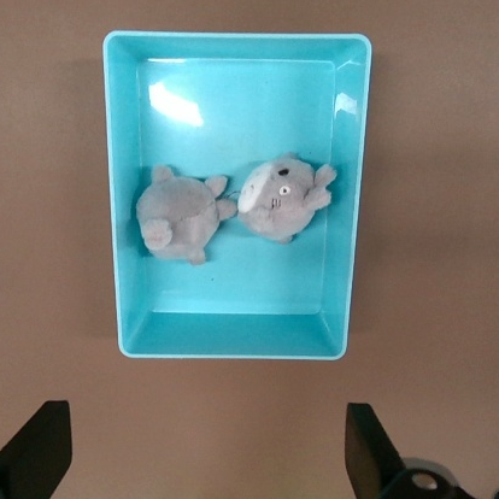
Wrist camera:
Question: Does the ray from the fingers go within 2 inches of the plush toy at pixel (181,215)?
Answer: nope

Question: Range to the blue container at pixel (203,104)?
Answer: 20.8 inches

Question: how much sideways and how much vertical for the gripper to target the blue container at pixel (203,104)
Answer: 1.2 inches left / 7.8 inches up

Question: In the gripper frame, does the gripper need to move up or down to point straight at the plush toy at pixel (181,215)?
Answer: up

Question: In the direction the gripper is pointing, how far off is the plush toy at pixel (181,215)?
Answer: 13.2 inches

